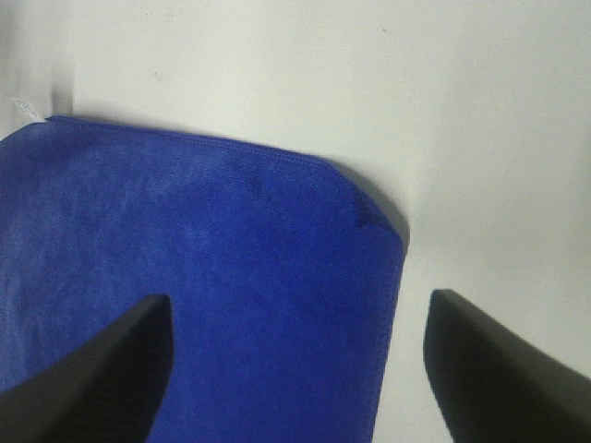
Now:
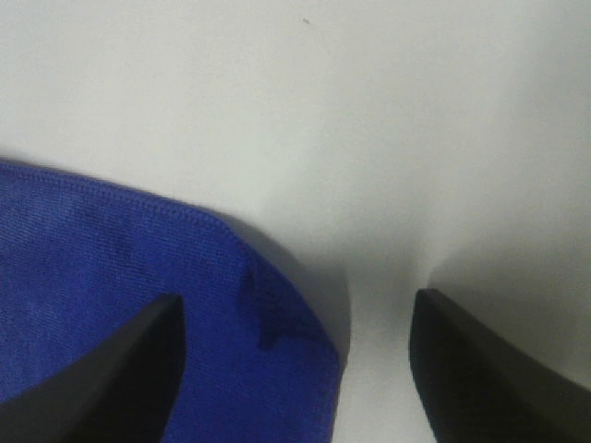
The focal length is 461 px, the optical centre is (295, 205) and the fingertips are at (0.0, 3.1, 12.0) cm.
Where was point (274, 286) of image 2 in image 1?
[360, 200]
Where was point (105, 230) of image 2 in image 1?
[245, 173]
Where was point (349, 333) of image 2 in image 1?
[406, 224]
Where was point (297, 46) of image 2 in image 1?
[378, 46]
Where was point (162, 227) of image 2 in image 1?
[284, 169]
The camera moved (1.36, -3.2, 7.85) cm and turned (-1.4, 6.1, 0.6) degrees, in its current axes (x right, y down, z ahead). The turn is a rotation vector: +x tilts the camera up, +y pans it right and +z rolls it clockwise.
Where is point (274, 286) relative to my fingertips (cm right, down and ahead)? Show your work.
Same point in image 1: (360, 200)
Lens distortion: small
With the camera's turn undone = (360, 200) rotated by (1.4, -6.1, -0.6) degrees = (310, 188)
Parallax in y = 188 - 286 = -98 px
Pixels from centre = 188 - 205 = -17 px
Depth = (focal length · move down - pixels from centre · move ahead) / parallax = (461 · (-3.2) - (-17) · 7.85) / (-98) = (-1475.2 - (-133.45)) / (-98) = -1341.75 / (-98) = 13.7 cm
Right of the camera = (x - centre x) · depth / focal length = (274 - 295) · 13.7 / 461 = -0.6 cm
Down from the camera = (y - centre y) · depth / focal length = (286 - 205) · 13.7 / 461 = 2.4 cm
Offset = (right, down, depth) - fingertips = (-0.6, 2.4, 13.7) - (0.0, 3.1, 12.0) = (-0.6, -0.7, 1.7) cm
Would closing now pinch that exact spot? no
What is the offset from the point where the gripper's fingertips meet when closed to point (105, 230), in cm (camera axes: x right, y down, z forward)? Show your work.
Same point in image 1: (245, 173)
Lens distortion: small
With the camera's turn undone = (245, 173) rotated by (1.4, -6.1, -0.6) degrees = (194, 162)
Parallax in x = 194 - 105 = 89 px
Pixels from centre = 194 - 295 = -101 px
Depth = (focal length · move right - pixels from centre · move ahead) / parallax = (461 · 1.36 - (-101) · 7.85) / 89 = (626.96 - (-792.85)) / 89 = 1419.81 / 89 = 16.0 cm
Right of the camera = (x - centre x) · depth / focal length = (105 - 295) · 16.0 / 461 = -6.6 cm
Down from the camera = (y - centre y) · depth / focal length = (230 - 205) · 16.0 / 461 = 0.9 cm
Offset = (right, down, depth) - fingertips = (-6.6, 0.9, 16.0) - (0.0, 3.1, 12.0) = (-6.6, -2.2, 4.0) cm
Would closing now pinch that exact spot? no
